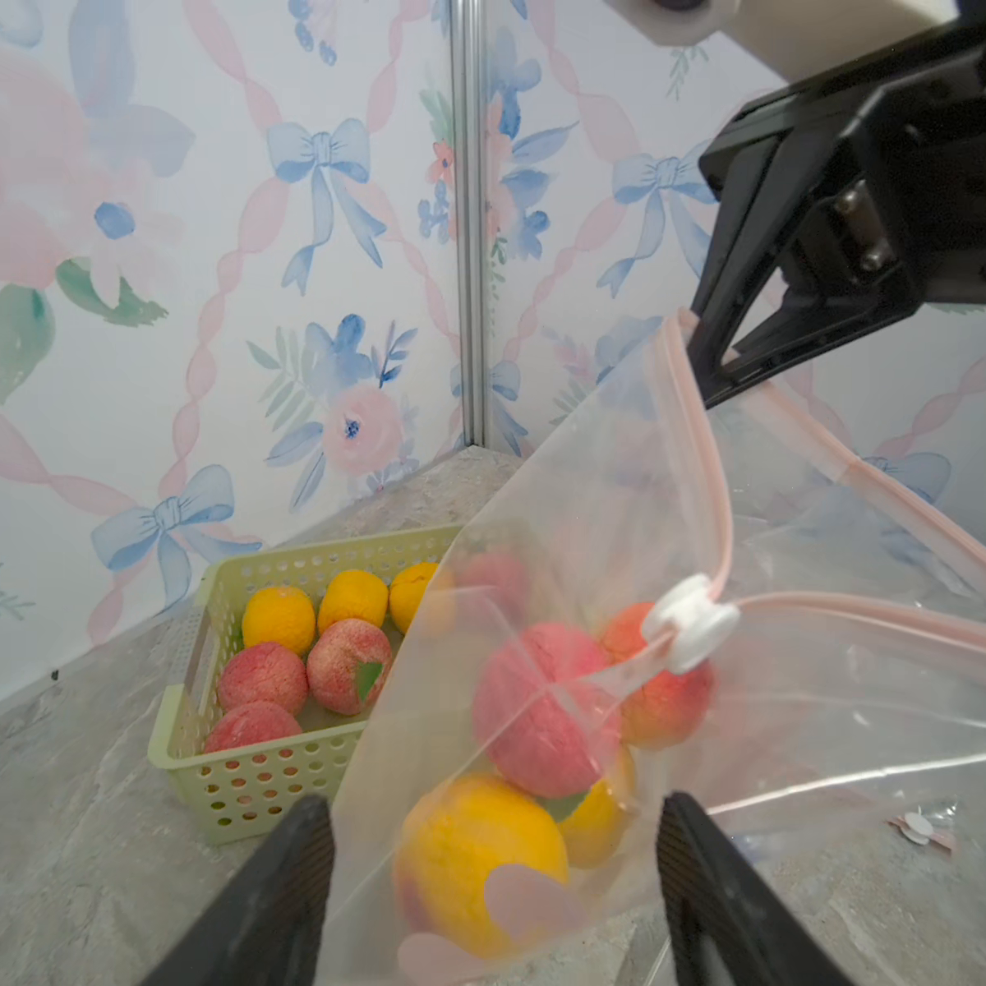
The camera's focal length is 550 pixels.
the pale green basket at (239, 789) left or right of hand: Left
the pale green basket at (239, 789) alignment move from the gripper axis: Left by 15.5 cm, down by 20.6 cm
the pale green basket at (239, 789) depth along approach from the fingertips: 16.1 cm
